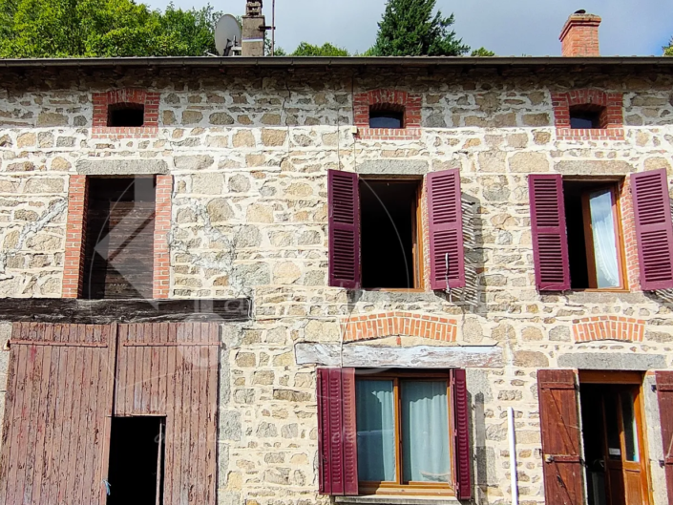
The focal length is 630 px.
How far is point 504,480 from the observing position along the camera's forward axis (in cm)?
728

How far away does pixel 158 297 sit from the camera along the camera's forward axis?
729cm

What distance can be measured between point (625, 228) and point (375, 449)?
4.06 metres

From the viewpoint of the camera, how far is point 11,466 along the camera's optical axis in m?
6.65

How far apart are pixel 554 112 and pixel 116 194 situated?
5552 mm

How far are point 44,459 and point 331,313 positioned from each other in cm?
370

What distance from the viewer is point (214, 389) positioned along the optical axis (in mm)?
7091

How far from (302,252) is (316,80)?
2.23m

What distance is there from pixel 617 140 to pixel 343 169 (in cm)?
340

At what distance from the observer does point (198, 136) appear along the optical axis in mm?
7831

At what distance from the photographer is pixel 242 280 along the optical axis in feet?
24.5

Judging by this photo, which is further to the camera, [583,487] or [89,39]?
[89,39]

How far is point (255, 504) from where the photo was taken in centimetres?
687

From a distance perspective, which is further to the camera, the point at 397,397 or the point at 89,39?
the point at 89,39

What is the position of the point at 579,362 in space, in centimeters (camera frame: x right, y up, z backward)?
(278, -128, -767)

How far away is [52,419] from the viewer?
22.4ft

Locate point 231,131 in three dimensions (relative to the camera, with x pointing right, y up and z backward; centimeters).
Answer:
(-133, 151, -790)

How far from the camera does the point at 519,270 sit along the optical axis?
7856 mm

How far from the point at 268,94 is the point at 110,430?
4535 mm

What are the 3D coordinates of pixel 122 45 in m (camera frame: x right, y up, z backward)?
(-6.69, 6.47, -19.42)

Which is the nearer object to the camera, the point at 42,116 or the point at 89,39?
the point at 42,116
